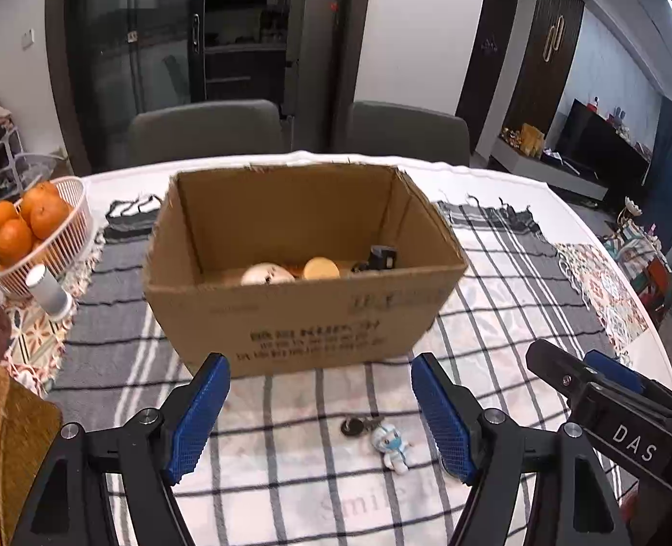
Input: is pixel (x=156, y=389) closer than 6.2 inches to the camera
(yes/no)
Output: No.
Input: Which of the two, pixel (x=500, y=129) or pixel (x=486, y=486), is further from the camera?
Output: pixel (x=500, y=129)
Input: What's the camera depth reading for pixel (x=491, y=502), in inches? Number only.
Output: 1.8
Input: Can you tell how far pixel (x=172, y=451) is from the camera, in inches? Number only.
Output: 2.4
Input: I need to know which is nearer the camera, pixel (x=493, y=105) or pixel (x=527, y=255).
Output: pixel (x=527, y=255)
Input: Report the point-to-point distance between pixel (x=491, y=502) and pixel (x=500, y=129). In inches, please. Number only.
Output: 121.8
